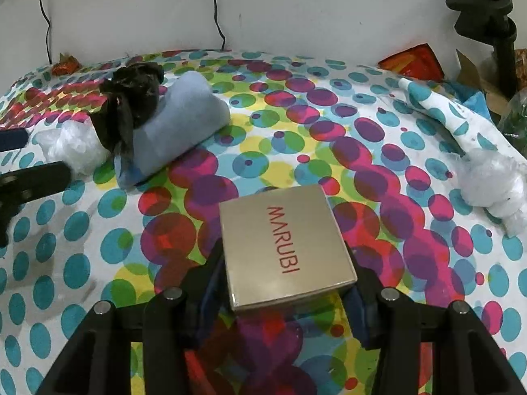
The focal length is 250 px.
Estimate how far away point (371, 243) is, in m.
0.13
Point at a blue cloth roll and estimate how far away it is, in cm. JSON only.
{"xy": [182, 132], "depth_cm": 15.5}
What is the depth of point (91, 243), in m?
0.12
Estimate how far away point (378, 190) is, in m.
0.16
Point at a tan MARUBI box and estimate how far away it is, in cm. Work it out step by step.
Position in the image: (285, 245)
Edges: (224, 260), (341, 233)
Apparent span = √((341 - 224)² + (260 - 233)²) = 120 px
Actual span ≈ 4.3 cm
Depth = focal length × actual span / apparent span = 250 × 4.3 / 120 = 9.0 cm
